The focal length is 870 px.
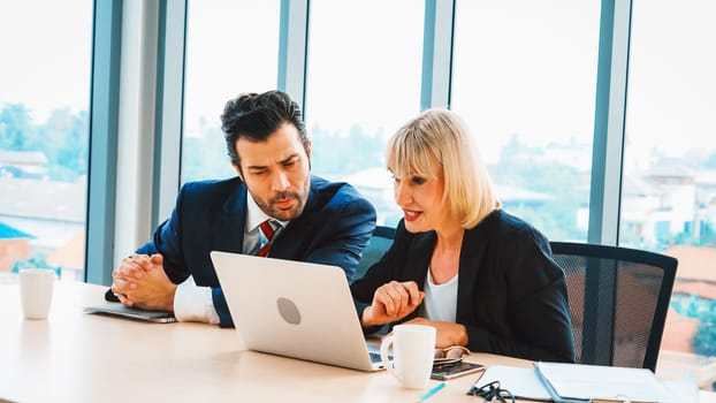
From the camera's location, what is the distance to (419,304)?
84.6 inches

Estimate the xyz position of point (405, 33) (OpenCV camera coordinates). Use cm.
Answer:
(20, -68, 356)

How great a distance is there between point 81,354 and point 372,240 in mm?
955

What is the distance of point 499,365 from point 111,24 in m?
2.87

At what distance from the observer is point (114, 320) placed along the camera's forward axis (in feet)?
7.07

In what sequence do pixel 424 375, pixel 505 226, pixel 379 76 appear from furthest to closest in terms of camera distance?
pixel 379 76
pixel 505 226
pixel 424 375

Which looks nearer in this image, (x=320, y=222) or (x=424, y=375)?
(x=424, y=375)

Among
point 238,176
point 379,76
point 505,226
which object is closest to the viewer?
point 505,226

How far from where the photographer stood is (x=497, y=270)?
2078 mm

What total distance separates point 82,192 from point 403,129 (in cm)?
236

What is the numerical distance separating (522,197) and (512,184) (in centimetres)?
6

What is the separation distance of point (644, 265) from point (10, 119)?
282 cm

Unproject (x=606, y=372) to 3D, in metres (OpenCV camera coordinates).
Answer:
(0.47, 0.32, 1.64)

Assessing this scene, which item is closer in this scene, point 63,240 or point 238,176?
point 238,176

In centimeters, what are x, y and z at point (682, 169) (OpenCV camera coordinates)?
(109, -11, 293)

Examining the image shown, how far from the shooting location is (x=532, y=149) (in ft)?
10.6

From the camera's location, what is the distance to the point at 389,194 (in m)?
3.63

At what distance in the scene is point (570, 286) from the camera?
2.18 m

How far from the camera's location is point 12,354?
174 centimetres

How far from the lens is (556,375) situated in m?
1.61

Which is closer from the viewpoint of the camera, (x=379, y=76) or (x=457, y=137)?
(x=457, y=137)

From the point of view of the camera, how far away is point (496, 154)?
3.31m

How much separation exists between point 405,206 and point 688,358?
1.38 m
